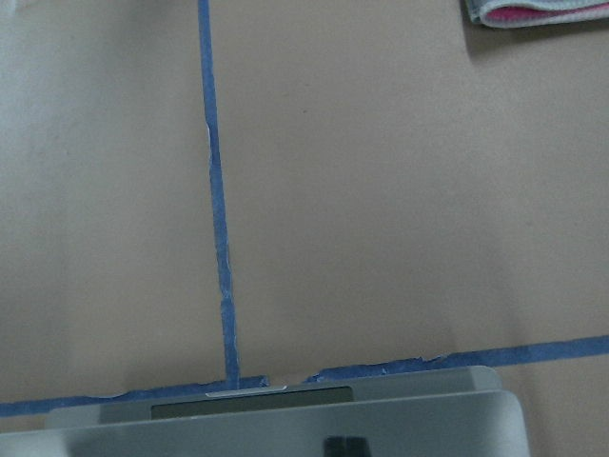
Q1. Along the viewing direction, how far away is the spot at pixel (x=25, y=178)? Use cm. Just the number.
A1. 38.1

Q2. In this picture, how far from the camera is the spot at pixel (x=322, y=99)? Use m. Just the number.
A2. 0.327

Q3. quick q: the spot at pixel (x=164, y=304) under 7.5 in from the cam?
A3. no

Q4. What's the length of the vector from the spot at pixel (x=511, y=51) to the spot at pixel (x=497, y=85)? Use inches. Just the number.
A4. 1.0

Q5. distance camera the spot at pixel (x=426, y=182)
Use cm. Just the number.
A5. 29.4

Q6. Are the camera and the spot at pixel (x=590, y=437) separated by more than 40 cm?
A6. no

